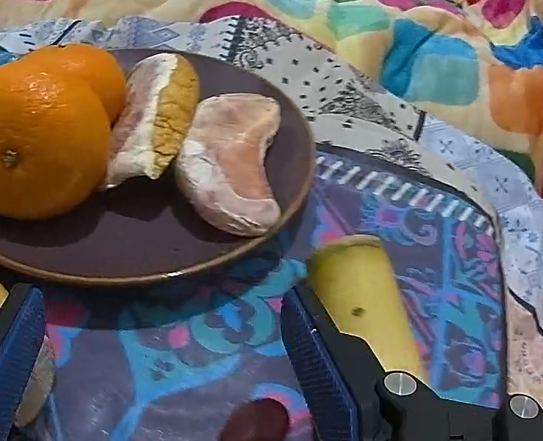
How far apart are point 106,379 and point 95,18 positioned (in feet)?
1.447

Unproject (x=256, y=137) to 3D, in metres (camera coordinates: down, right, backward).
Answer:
(-0.040, -0.007, -0.217)

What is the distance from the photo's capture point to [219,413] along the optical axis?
0.147 metres

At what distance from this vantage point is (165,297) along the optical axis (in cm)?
17.5

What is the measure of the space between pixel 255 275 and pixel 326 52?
299 millimetres

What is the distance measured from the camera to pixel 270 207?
0.580 ft

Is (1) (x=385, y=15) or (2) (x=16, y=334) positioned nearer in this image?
(2) (x=16, y=334)

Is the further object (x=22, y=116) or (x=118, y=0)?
(x=118, y=0)

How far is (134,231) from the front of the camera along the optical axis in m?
0.187

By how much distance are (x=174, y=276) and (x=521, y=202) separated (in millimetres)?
400

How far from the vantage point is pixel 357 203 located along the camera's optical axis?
23.3 centimetres

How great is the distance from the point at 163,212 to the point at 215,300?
4.8cm

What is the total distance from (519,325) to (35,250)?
407 millimetres

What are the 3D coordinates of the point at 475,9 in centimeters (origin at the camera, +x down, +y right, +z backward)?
(-38.6, 42.2, -75.2)

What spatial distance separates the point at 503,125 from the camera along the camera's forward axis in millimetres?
430

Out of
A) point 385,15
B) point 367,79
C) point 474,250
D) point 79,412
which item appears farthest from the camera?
point 385,15

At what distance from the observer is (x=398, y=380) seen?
0.083 metres

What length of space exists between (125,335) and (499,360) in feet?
0.526

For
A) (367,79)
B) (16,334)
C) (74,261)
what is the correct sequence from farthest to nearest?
1. (367,79)
2. (74,261)
3. (16,334)

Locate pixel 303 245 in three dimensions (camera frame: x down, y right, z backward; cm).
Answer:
(1.1, 1.5, -20.8)

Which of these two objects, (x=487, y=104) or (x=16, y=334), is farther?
(x=487, y=104)

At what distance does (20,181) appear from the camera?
148 mm

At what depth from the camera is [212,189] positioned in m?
0.179
